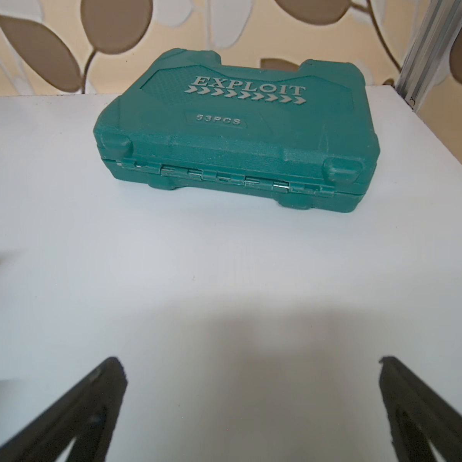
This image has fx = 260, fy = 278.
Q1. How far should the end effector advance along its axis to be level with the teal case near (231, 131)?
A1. Around 170 mm to go.

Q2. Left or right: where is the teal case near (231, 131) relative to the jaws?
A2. Left!

